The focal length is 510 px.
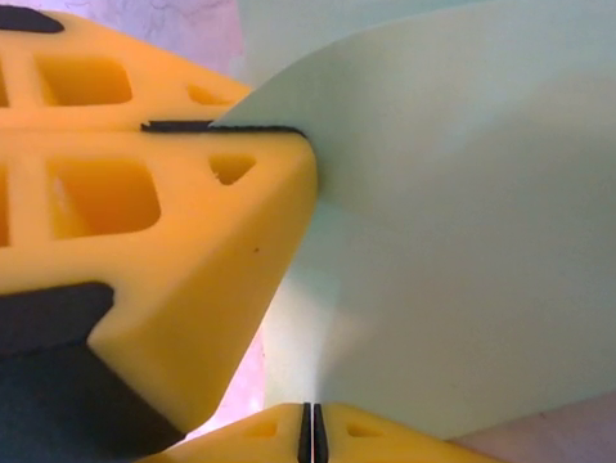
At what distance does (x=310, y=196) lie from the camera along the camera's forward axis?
7.1 centimetres

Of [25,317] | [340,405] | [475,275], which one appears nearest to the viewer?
[25,317]

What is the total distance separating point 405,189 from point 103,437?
0.150 ft

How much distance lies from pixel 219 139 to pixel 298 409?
0.048m

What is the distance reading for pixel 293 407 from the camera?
8.5 cm

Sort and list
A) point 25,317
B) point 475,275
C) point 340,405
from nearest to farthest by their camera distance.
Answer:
point 25,317 → point 475,275 → point 340,405

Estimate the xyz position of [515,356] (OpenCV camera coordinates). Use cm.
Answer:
(2.5, 1.5, 6.1)

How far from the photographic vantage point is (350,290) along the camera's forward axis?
7.9 centimetres

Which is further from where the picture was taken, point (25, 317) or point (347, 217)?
point (347, 217)

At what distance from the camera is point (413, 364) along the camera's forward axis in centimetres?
7.4

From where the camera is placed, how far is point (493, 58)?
52 mm

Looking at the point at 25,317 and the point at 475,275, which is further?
the point at 475,275

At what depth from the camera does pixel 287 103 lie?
0.066 meters

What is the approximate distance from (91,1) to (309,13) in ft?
0.241

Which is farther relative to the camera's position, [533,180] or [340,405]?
[340,405]

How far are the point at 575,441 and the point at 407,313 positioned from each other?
1.00 inches

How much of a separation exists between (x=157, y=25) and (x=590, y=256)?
0.087 metres

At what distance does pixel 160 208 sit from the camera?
5.2cm

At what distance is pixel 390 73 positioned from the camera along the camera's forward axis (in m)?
0.061

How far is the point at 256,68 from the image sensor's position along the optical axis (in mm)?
81

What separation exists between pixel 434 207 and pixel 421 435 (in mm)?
35

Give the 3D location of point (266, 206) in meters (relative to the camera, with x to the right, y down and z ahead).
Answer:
(-0.005, -0.003, 0.058)

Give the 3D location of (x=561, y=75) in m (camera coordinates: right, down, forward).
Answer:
(0.024, -0.015, 0.048)
